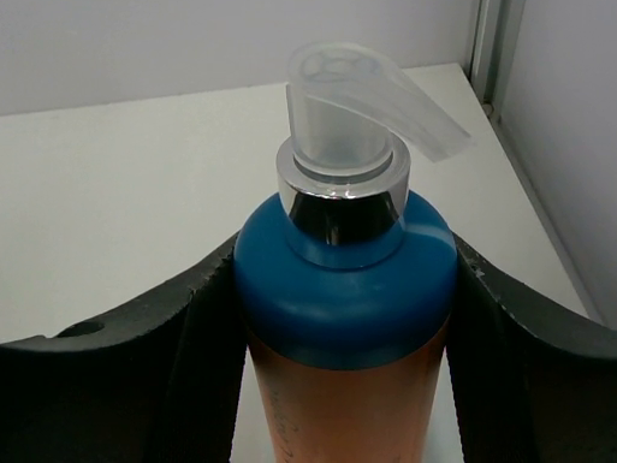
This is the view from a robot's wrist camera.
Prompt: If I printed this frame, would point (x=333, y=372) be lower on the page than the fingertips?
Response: Yes.

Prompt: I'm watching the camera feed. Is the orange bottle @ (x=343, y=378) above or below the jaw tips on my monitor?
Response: Below.

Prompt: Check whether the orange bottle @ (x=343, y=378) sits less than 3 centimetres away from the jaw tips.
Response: No.

